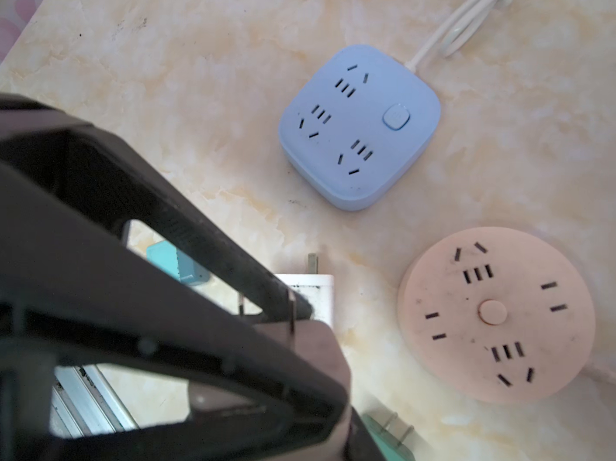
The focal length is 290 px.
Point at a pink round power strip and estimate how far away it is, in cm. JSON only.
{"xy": [495, 318], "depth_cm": 17.9}
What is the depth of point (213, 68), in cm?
29.4
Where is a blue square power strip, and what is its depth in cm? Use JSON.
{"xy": [358, 127], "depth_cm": 21.6}
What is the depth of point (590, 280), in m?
0.192
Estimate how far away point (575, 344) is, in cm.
16.7
